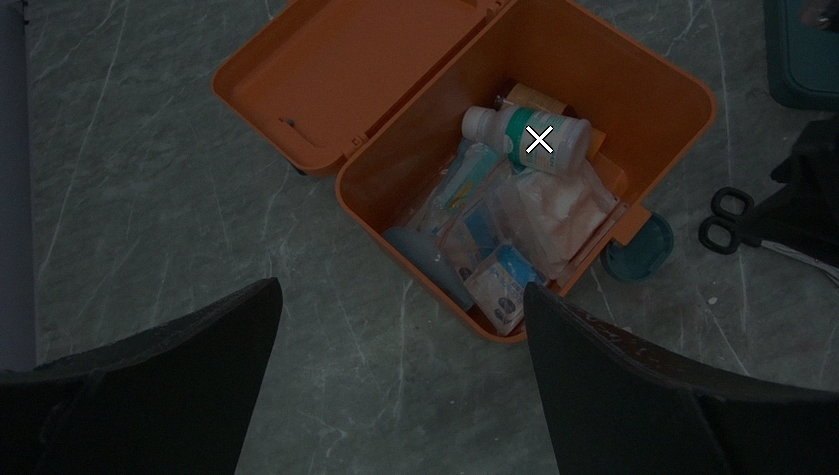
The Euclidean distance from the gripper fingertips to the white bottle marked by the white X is 9 inches.
